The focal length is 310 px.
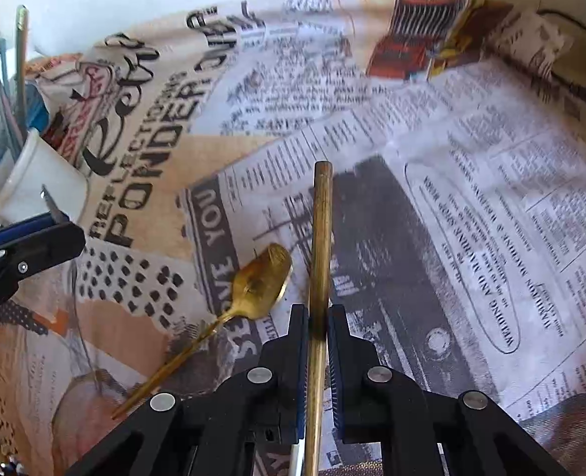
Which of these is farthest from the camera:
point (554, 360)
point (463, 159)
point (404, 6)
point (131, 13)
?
point (131, 13)

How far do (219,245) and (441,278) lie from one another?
13.9cm

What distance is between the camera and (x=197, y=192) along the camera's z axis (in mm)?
224

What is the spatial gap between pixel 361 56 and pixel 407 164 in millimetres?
131

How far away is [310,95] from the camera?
0.771ft

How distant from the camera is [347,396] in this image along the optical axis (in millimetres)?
71

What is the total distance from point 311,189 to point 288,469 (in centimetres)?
17.0

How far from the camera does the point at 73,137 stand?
13.24 inches

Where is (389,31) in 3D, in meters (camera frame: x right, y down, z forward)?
(0.094, -0.210, 0.250)

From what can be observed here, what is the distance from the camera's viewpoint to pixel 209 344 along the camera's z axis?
0.176 meters

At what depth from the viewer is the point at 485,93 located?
0.195m

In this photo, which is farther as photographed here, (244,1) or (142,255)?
(244,1)

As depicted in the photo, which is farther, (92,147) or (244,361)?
(92,147)

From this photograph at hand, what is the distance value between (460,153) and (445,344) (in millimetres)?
124

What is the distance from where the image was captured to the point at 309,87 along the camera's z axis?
0.785ft

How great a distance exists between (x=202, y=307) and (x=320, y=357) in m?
0.097

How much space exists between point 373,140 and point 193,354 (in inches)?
7.28

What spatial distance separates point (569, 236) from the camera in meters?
0.138

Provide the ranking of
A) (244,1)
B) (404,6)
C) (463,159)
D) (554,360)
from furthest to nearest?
(244,1) → (404,6) → (463,159) → (554,360)

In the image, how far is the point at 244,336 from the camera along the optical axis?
0.172m

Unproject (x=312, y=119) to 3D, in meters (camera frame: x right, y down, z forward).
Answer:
(0.014, -0.090, 0.223)

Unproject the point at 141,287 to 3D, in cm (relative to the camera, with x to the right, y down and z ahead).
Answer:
(-11.2, 3.6, 20.5)
